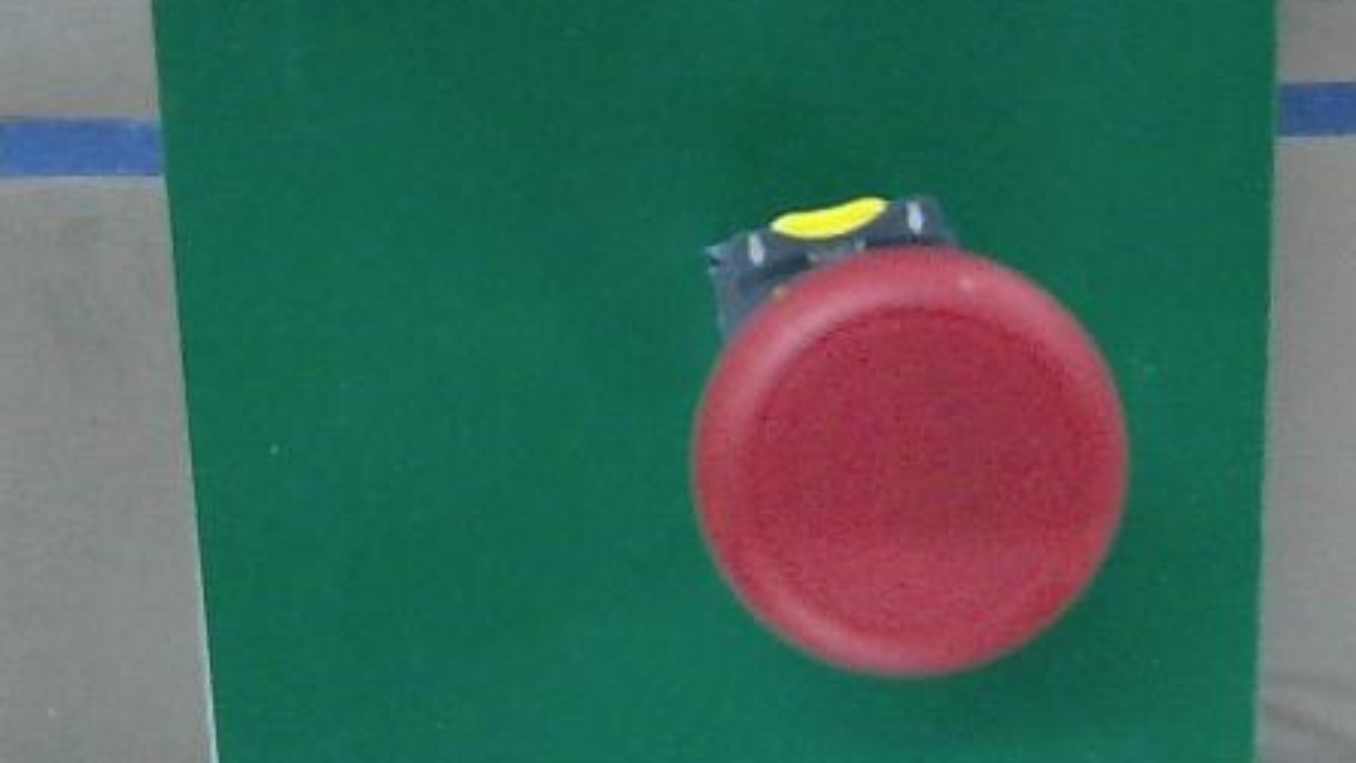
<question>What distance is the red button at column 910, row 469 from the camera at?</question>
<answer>Maybe 15.2 centimetres.</answer>
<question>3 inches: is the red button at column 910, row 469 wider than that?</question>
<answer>no</answer>
